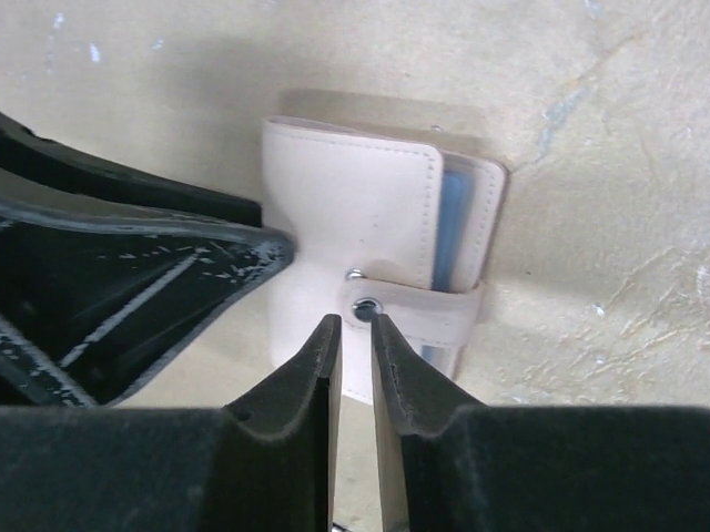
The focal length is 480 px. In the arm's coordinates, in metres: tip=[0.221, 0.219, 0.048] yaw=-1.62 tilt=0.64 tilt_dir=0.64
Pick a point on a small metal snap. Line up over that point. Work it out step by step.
Small metal snap: at (363, 305)
Going straight down, the gripper lands at: (385, 292)
Error right in the picture ≈ -0.009 m
Error up in the picture ≈ -0.006 m
Picture right, in the arm's axes = (cos(yaw), sin(yaw)) = (cos(-1.62), sin(-1.62)) = (-0.049, -0.999)
Picture up, in the arm's axes = (-sin(yaw), cos(yaw)) = (0.999, -0.049)
Move = error right × picture right + error up × picture up = -0.009 × (-0.049, -0.999) + (-0.006) × (0.999, -0.049) = (-0.006, 0.009) m
Goal = tip + move = (0.221, 0.219) + (-0.006, 0.009) = (0.215, 0.228) m
Length of the move = √((-0.006)² + 0.009²) = 0.011 m
Lined up already (within 0.02 m)? 0.011 < 0.02, so yes
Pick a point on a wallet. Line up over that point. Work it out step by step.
Wallet: at (382, 202)
Going straight down, the gripper lands at: (385, 292)
Error right in the picture ≈ -0.003 m
Error up in the picture ≈ 0.032 m
Picture right, in the arm's axes = (cos(yaw), sin(yaw)) = (cos(-1.62), sin(-1.62)) = (-0.049, -0.999)
Picture up, in the arm's axes = (-sin(yaw), cos(yaw)) = (0.999, -0.049)
Move = error right × picture right + error up × picture up = -0.003 × (-0.049, -0.999) + 0.032 × (0.999, -0.049) = (0.032, 0.001) m
Goal = tip + move = (0.221, 0.219) + (0.032, 0.001) = (0.253, 0.220) m
Length of the move = √(0.032² + 0.001²) = 0.032 m
Lined up already (within 0.02 m)? 0.032 ≥ 0.02, so no
